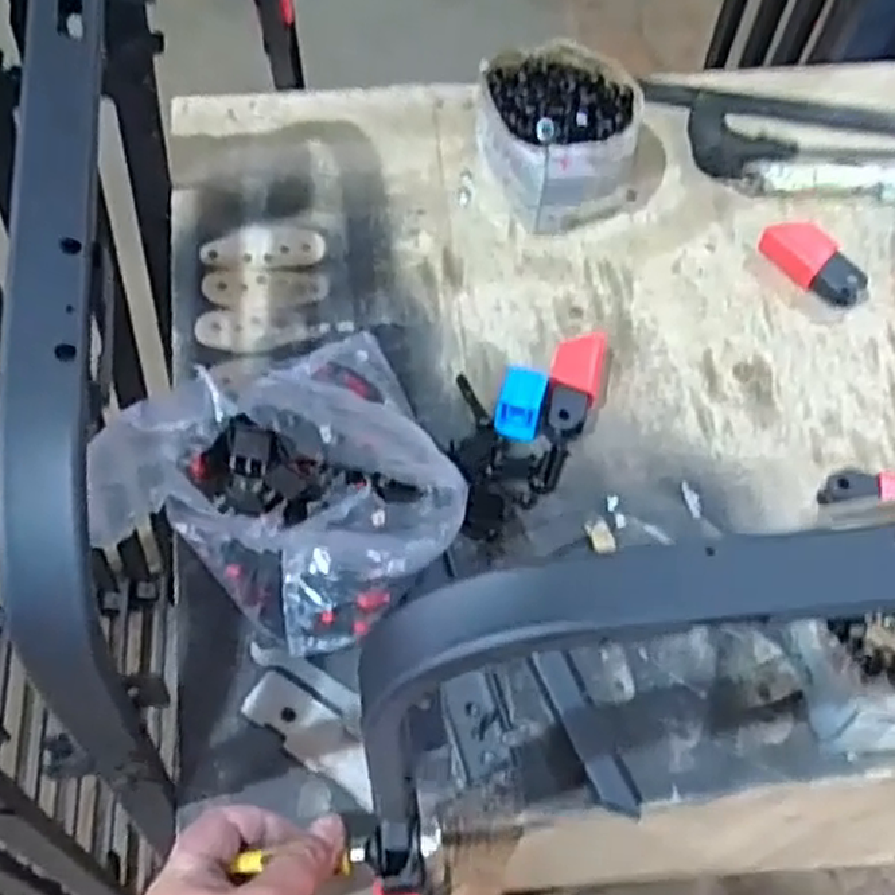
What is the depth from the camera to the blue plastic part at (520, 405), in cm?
72.7
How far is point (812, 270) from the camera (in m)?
0.779
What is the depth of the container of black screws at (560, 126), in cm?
79.8
